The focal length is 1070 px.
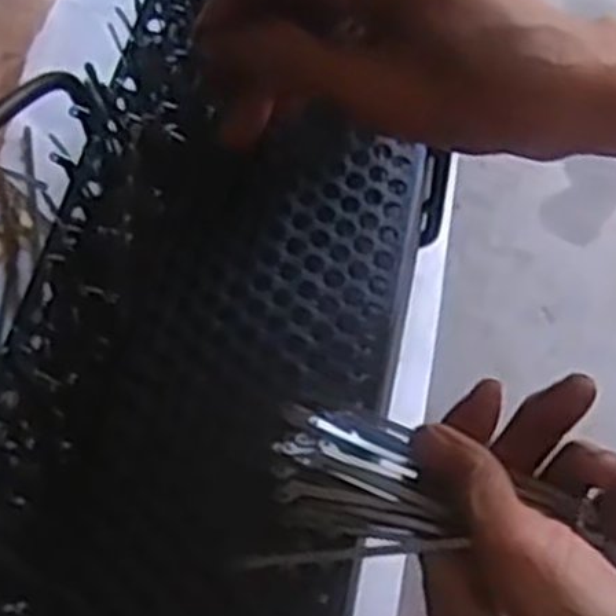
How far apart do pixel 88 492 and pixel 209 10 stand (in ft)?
0.56

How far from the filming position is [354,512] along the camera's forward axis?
370 millimetres

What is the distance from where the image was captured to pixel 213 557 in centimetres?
37.0

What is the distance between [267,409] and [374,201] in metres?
0.10

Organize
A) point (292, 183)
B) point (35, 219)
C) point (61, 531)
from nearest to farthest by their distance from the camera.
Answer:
1. point (61, 531)
2. point (292, 183)
3. point (35, 219)

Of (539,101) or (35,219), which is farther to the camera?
(35,219)

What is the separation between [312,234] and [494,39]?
0.462 feet

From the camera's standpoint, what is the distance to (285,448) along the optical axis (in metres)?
0.38

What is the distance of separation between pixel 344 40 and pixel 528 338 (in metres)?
0.92

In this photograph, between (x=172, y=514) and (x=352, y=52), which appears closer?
(x=352, y=52)

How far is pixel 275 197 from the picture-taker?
1.447 ft

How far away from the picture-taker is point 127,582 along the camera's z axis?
367mm

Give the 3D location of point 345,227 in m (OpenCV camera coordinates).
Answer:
(0.015, -0.033, 0.431)

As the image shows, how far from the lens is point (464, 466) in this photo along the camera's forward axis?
361 mm

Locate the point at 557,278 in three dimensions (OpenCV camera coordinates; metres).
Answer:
(0.278, -0.034, 1.192)

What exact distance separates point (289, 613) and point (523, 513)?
0.09m

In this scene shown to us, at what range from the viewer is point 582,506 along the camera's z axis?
36.7 centimetres

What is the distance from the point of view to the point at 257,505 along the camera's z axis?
0.38m

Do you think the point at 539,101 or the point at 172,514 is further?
the point at 172,514

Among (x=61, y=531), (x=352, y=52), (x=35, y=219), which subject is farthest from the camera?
(x=35, y=219)

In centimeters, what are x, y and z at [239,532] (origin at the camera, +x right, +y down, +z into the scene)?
(-2.3, 7.5, 37.2)

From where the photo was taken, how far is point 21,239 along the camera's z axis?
51.8 cm

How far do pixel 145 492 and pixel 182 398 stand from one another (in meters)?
0.04
